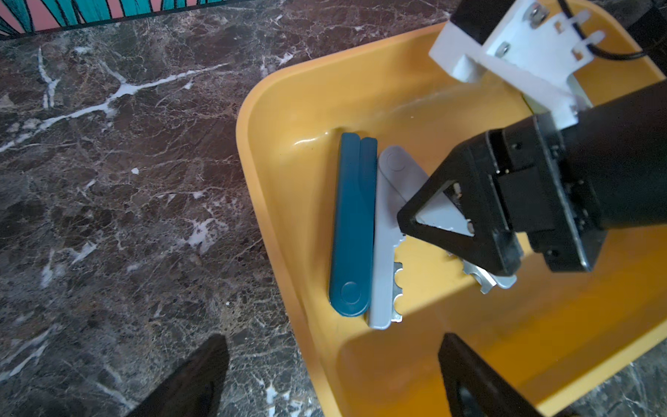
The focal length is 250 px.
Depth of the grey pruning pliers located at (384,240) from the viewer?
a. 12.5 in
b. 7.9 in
b
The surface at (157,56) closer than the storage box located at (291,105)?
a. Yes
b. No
b
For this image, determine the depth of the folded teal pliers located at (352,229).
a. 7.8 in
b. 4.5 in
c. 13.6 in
a
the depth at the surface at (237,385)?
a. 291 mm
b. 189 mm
b
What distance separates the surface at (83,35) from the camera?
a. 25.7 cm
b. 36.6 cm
a
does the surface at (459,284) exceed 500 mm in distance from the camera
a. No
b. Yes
a
